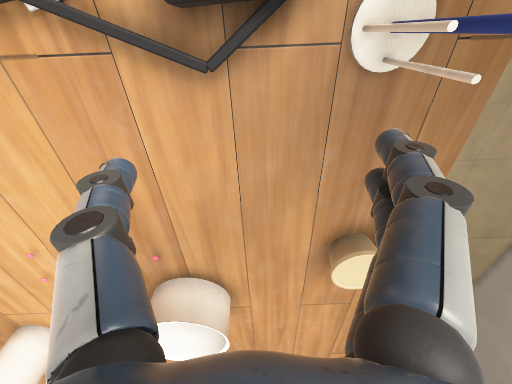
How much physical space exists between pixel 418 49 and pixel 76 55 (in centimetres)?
38.7

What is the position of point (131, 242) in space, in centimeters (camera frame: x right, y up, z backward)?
(-5.0, -2.0, -8.9)

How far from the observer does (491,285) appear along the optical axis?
66.44 inches

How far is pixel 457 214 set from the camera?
2.40 inches

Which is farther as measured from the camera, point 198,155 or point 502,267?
point 502,267

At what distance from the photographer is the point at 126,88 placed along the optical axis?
10.88 inches

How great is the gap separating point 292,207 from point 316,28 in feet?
0.827

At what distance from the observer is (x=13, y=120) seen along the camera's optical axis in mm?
297

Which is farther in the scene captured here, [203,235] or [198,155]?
[203,235]

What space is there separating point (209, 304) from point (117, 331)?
47.0 cm

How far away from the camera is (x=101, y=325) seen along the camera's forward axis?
0.049 metres

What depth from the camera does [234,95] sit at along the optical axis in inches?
11.13

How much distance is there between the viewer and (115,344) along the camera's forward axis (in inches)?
1.83

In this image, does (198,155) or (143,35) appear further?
(198,155)

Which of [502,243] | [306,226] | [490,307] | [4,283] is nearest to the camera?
[306,226]

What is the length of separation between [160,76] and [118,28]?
0.186 feet

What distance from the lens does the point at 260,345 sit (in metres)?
0.726

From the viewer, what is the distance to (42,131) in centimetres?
30.6

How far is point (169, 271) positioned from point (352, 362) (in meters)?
0.521

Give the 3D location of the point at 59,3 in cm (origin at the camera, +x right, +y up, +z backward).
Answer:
(-18.5, 17.8, -21.2)

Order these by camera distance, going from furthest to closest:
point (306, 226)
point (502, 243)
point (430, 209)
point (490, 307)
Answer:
point (490, 307) > point (502, 243) > point (306, 226) > point (430, 209)

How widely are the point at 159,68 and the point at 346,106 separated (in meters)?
0.236

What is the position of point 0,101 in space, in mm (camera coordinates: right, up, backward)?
(-322, 114, -283)
